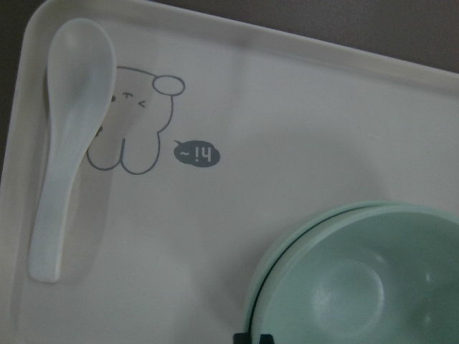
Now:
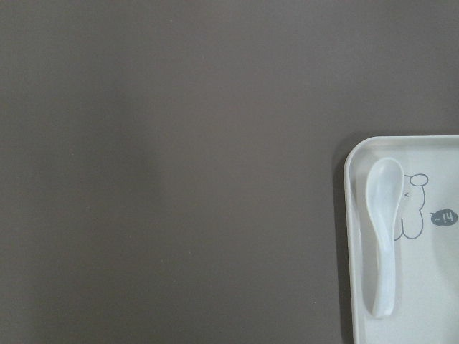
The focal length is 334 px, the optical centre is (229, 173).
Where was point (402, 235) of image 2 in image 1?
[119, 165]
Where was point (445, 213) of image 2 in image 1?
[199, 148]
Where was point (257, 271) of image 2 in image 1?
out of view
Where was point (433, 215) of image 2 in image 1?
[179, 145]
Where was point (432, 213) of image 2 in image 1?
[177, 143]
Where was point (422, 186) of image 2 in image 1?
[171, 97]
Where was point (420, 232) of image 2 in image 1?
[151, 167]
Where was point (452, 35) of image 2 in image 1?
out of view
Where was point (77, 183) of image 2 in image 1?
out of view
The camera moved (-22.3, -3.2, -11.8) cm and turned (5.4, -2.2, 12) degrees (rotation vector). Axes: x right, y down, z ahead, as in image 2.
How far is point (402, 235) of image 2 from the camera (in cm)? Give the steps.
In image 1: (119, 165)
Lens distortion: small
With the camera's turn undone = (119, 165) rotated by (-5.4, 2.2, -12) degrees = (136, 218)
Shift in x = 136 − 402 = -266 px
Pixels from centre = 136 − 229 = -93 px
Depth = (focal length × move right − pixels from centre × move ahead) ÷ shift = (334 × (-22.3) − (-93) × (-11.8)) ÷ (-266) = (-7448.2 − 1097.4) ÷ (-266) = -8545.6 ÷ (-266) = 32.1 cm
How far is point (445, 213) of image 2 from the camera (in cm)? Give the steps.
In image 1: (199, 148)
Lens distortion: small
With the camera's turn undone = (199, 148) rotated by (-5.4, 2.2, -12) degrees = (211, 185)
Shift in x = 211 − 445 = -234 px
Pixels from centre = 211 − 229 = -18 px
Depth = (focal length × move right − pixels from centre × move ahead) ÷ shift = (334 × (-22.3) − (-18) × (-11.8)) ÷ (-234) = (-7448.2 − 212.4) ÷ (-234) = -7660.6 ÷ (-234) = 32.7 cm
